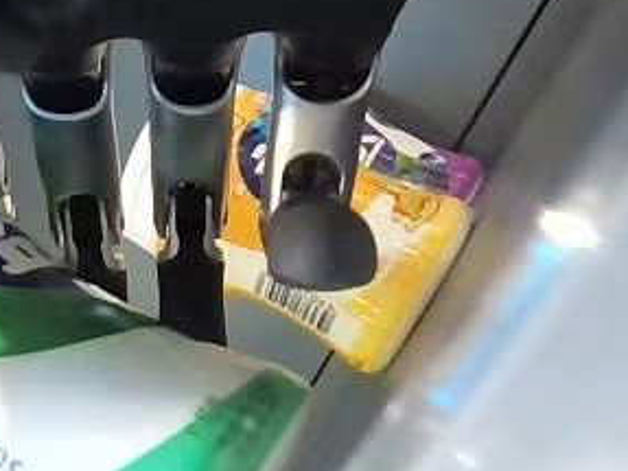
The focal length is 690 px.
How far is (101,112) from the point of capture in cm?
12.8

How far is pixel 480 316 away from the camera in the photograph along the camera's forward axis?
0.491ft

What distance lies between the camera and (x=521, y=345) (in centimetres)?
14.5

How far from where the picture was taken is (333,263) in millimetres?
119

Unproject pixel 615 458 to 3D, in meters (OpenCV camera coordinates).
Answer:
(0.052, 0.040, 0.133)

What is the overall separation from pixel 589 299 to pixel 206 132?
0.08 m

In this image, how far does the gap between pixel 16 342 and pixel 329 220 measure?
0.195ft

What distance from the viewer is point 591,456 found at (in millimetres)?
135

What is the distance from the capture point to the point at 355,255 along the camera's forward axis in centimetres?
12.1

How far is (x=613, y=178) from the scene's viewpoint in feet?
0.46

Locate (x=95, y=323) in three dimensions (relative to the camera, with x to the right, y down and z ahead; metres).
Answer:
(-0.028, 0.011, 0.085)

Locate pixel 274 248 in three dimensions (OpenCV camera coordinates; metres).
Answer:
(-0.007, 0.002, 0.122)

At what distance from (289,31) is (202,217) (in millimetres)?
50

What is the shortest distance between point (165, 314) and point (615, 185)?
0.09 meters

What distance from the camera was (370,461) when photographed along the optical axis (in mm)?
159

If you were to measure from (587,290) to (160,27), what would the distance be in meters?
0.10

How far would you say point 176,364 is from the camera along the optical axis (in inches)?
3.27

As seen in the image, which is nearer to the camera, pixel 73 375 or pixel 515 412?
pixel 73 375
